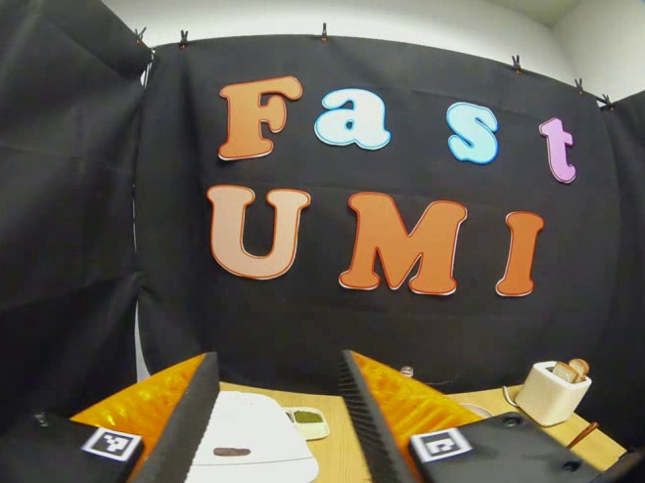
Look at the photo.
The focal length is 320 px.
- Need depth of the spot at pixel 225,106 from the camera.
- The spot at pixel 225,106 sits about 92.4 centimetres away.
- does the camera sit more than 200 centimetres from the spot at pixel 407,218
- no
- How far into the scene is the spot at pixel 422,359, counting from the camera?
- Depth: 92.3 centimetres.
- Calculate the distance from the spot at pixel 407,218 to the spot at pixel 223,210.
- About 56.7 centimetres, straight-line.
